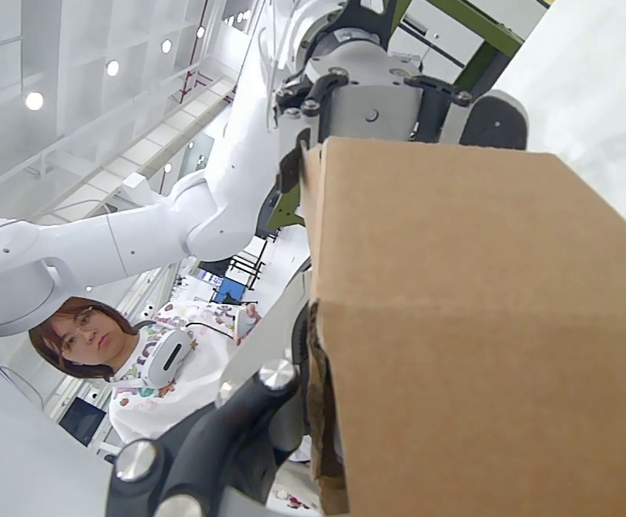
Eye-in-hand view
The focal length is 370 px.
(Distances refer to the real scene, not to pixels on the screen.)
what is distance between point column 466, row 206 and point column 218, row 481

About 8.3cm, straight-line.

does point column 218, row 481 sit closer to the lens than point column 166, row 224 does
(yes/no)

Yes.

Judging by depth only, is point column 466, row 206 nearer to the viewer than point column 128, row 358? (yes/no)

Yes.

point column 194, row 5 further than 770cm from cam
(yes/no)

No.

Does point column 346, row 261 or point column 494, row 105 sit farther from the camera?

Point column 494, row 105 sits farther back.

